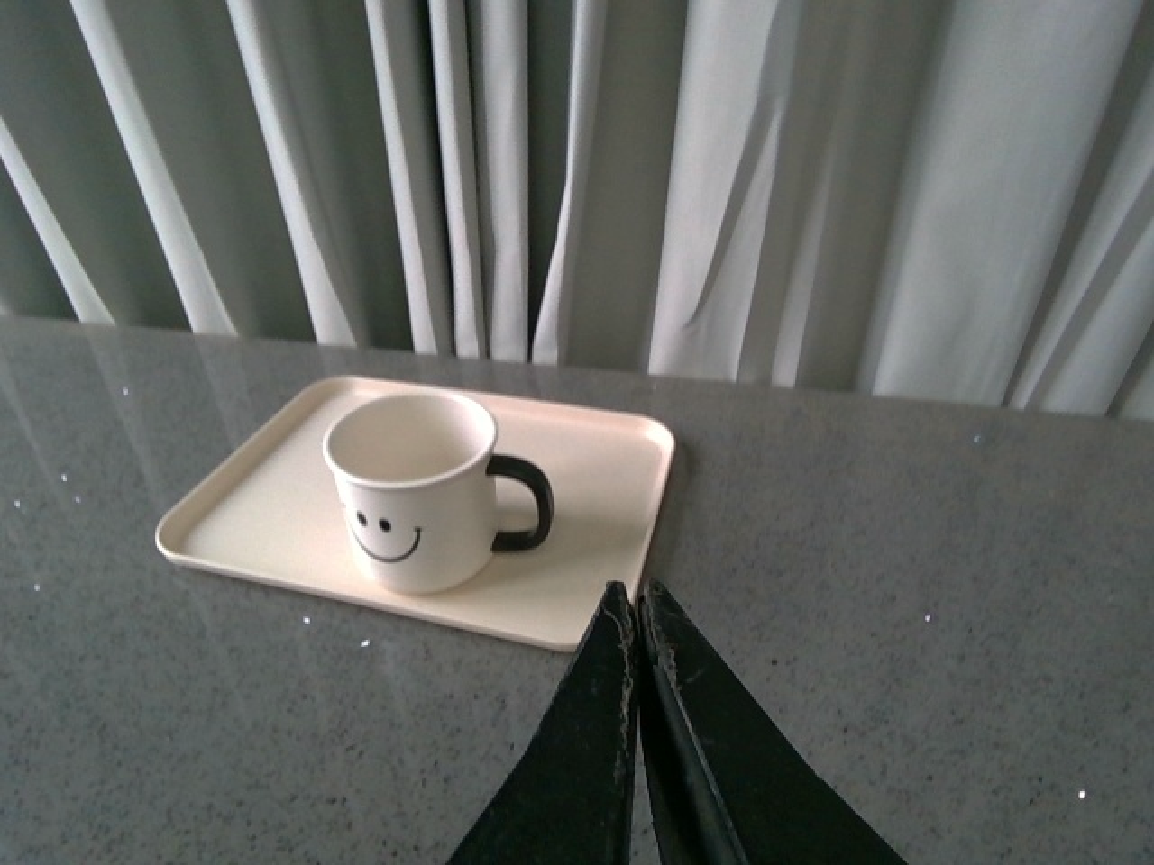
In this image, the depth of the mug at <410, 458> is roughly 45.1 centimetres.
To grasp the mug at <410, 458>, the gripper must open about 10.1 centimetres.
